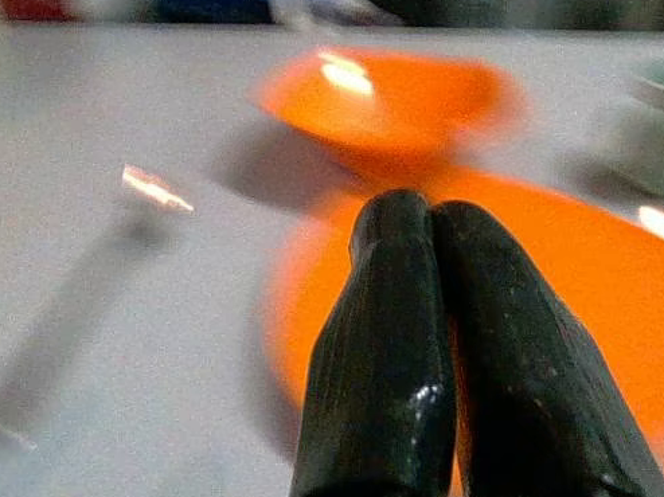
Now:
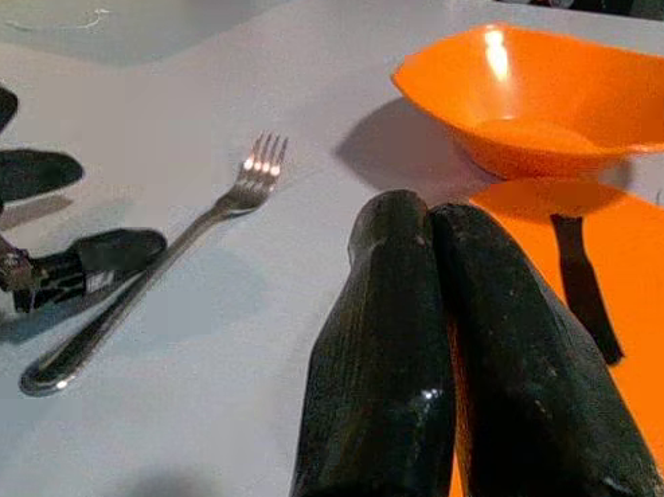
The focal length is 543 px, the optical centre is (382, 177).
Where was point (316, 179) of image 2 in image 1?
[205, 199]
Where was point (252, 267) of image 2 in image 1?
[166, 281]
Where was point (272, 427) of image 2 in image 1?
[223, 396]
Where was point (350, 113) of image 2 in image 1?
[221, 140]
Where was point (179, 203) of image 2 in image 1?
[75, 242]
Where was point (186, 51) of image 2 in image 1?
[32, 104]
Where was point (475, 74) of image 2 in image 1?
[329, 91]
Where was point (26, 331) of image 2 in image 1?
out of view
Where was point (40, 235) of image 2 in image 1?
out of view
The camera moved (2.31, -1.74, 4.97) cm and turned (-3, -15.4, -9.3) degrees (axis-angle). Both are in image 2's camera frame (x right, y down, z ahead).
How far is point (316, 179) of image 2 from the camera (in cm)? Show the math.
Same point in image 1: (205, 199)
Lens distortion: small
With the camera's turn undone = (205, 199) rotated by (3, 15.4, 9.3) degrees = (357, 154)
Shift in x = 357 - 316 = 41 px
Pixels from centre = 357 - 382 = -25 px
Depth = (focal length * move right - pixels from centre * move ahead) / shift = (543 * 2.31 - (-25) * 4.97) / 41 = (1254.33 - (-124.25)) / 41 = 1378.58 / 41 = 33.6 cm
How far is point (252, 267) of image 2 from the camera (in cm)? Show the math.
Same point in image 1: (166, 281)
Lens distortion: small
With the camera's turn undone = (166, 281) rotated by (3, 15.4, 9.3) degrees = (312, 224)
Shift in x = 312 - 252 = 60 px
Pixels from centre = 312 - 382 = -70 px
Depth = (focal length * move right - pixels from centre * move ahead) / shift = (543 * 2.31 - (-70) * 4.97) / 60 = (1254.33 - (-347.9)) / 60 = 1602.23 / 60 = 26.7 cm
